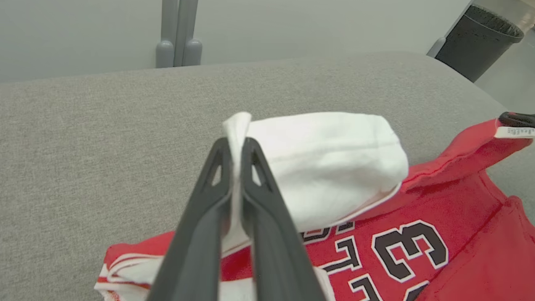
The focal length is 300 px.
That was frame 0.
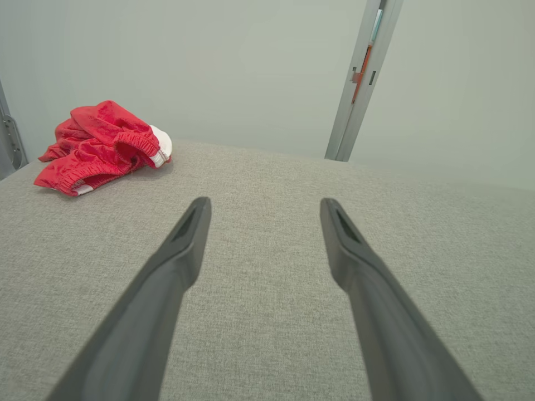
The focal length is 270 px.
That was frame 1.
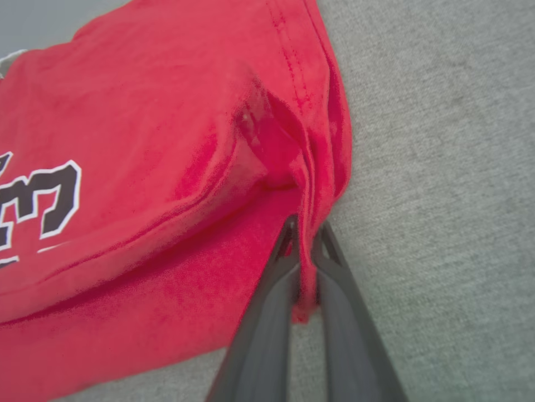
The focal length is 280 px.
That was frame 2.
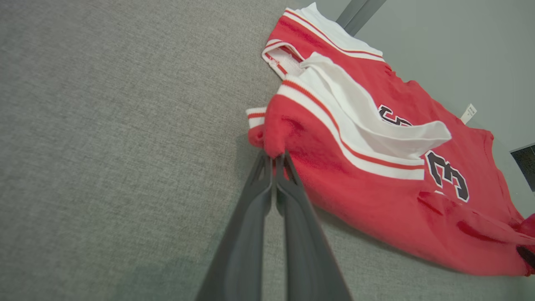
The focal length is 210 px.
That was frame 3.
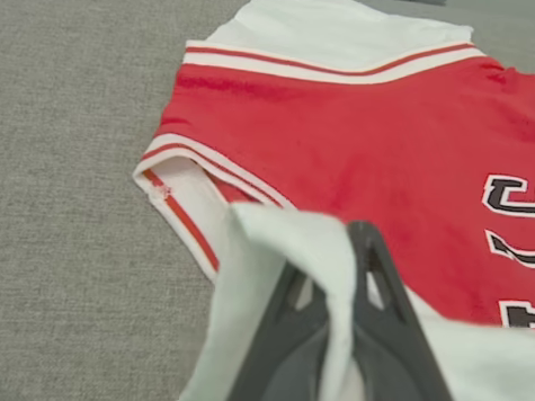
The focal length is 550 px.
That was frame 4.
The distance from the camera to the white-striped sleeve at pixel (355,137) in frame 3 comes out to 0.153 m.
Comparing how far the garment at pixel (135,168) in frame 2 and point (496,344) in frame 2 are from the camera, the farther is the garment at pixel (135,168) in frame 2.
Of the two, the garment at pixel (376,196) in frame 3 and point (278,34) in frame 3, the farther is point (278,34) in frame 3.
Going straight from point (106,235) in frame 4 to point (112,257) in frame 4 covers 0.010 m.
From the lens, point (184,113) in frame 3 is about 0.134 m away.
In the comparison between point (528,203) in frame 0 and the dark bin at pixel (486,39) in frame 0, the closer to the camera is point (528,203) in frame 0.
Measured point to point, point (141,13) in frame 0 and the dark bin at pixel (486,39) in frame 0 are 1.234 m apart.
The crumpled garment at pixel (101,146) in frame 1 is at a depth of 0.331 m.
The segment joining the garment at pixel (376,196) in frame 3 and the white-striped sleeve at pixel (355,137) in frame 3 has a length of 0.047 m.
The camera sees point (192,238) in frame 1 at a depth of 0.083 m.
